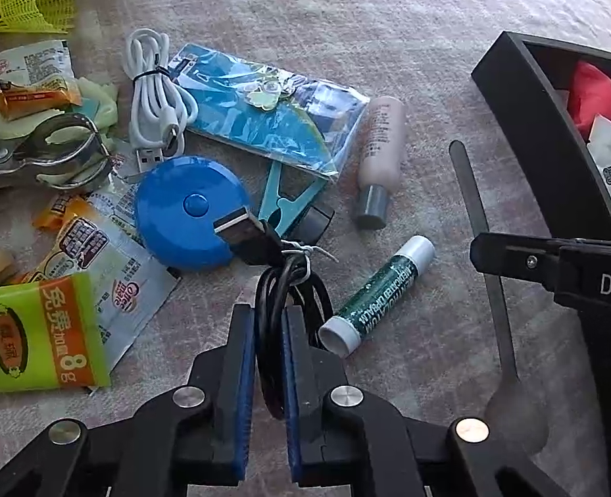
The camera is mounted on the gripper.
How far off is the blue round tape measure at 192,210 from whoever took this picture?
That's 15.5 centimetres.

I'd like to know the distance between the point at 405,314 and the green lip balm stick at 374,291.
Best guess: 3.6 centimetres.

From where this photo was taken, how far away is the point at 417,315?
18.4 centimetres or so.

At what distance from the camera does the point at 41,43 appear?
I'd estimate 16.7 centimetres.

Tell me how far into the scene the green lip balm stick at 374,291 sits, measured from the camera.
15.6 centimetres or so.

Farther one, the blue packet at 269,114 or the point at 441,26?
My answer is the point at 441,26.

